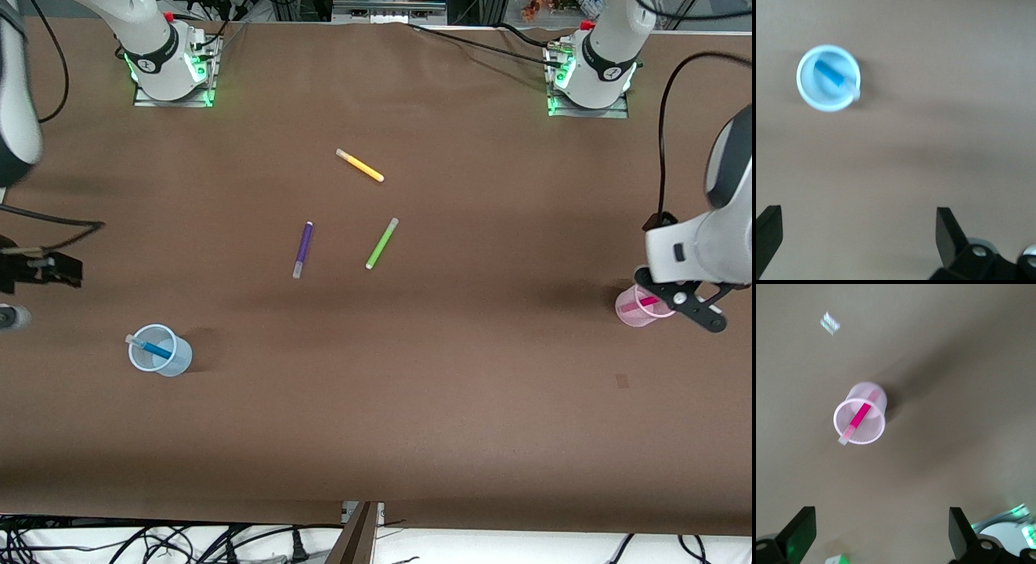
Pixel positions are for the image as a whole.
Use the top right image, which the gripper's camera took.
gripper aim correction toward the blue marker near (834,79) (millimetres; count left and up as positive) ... [60, 92]
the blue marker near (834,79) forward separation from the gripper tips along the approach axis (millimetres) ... 275
